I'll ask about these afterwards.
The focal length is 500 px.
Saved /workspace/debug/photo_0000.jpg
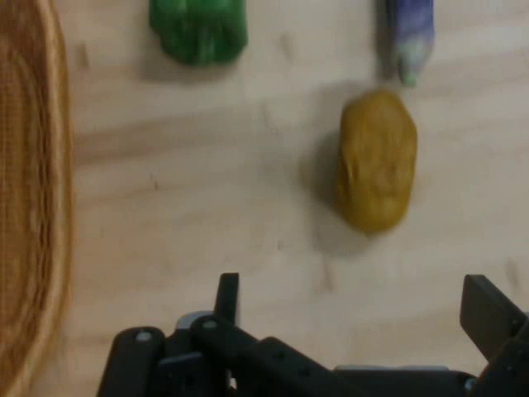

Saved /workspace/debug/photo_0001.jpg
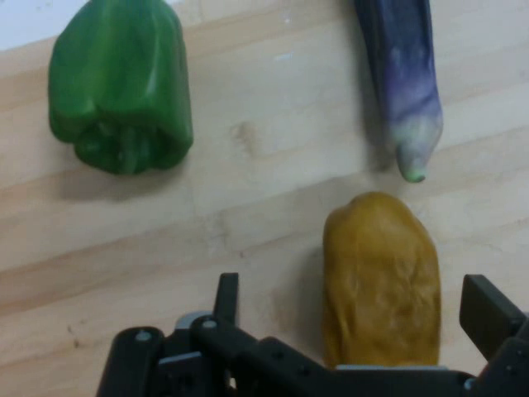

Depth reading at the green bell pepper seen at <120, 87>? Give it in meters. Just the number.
0.230
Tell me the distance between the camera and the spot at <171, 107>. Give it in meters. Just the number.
0.240
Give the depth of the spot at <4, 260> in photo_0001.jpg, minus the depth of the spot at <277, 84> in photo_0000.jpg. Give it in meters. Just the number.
-0.098
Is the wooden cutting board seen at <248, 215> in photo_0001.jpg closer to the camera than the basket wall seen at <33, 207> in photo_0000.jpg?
yes
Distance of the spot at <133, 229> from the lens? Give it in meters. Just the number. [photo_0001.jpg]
0.273
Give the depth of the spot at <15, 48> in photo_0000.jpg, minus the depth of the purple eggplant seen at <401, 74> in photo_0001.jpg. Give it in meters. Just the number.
0.119
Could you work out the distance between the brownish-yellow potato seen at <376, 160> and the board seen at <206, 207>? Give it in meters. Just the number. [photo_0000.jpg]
0.125
